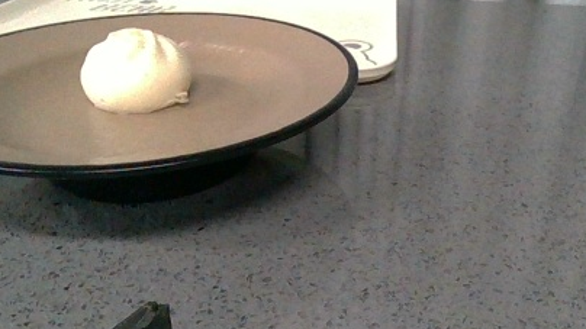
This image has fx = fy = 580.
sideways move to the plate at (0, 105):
Left: 0.183 meters.
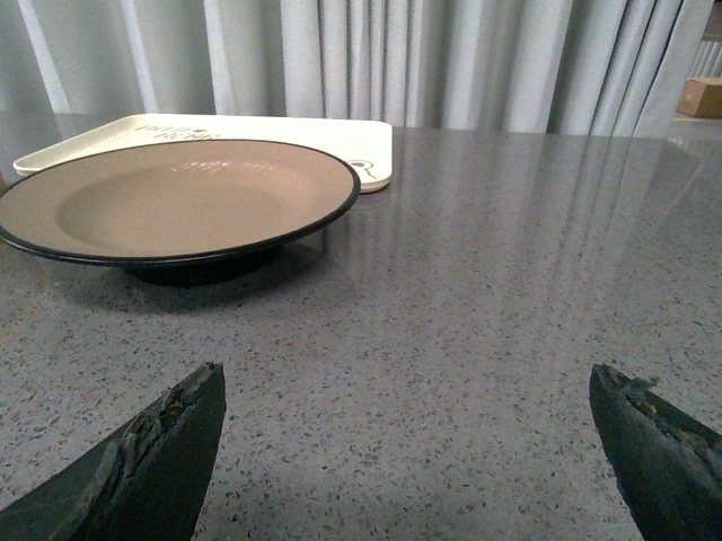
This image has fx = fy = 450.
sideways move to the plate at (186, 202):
Left: 0.138 meters.
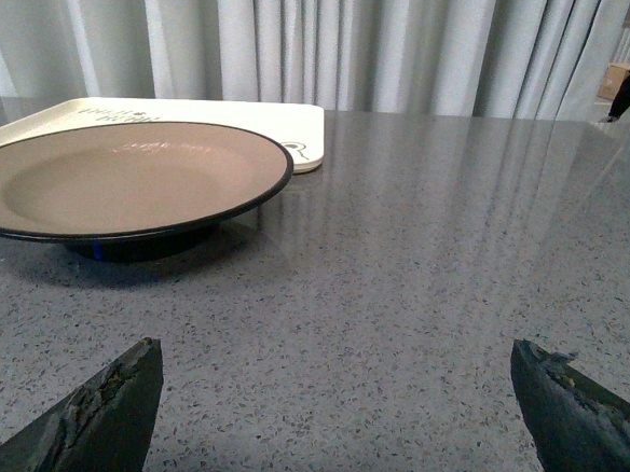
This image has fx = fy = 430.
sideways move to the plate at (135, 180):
Left: 0.131 meters.
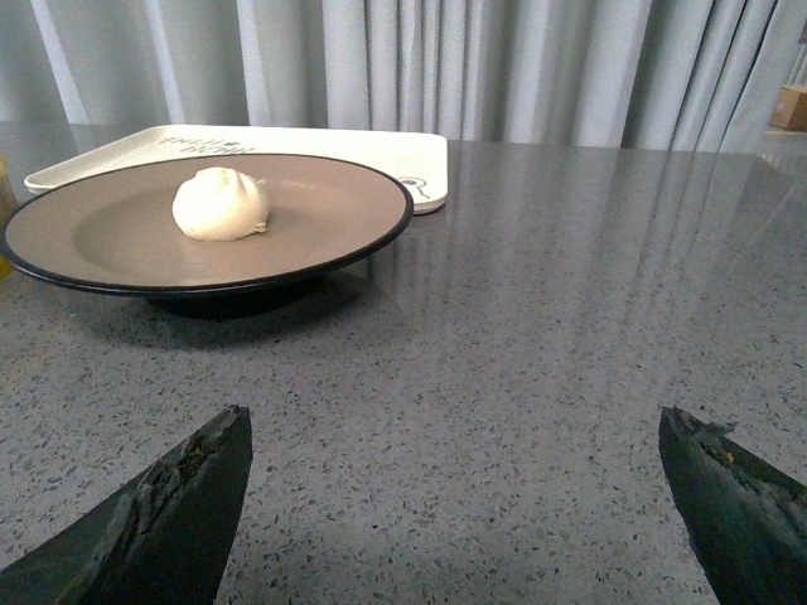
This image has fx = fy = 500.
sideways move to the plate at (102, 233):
Left: 0.183 meters.
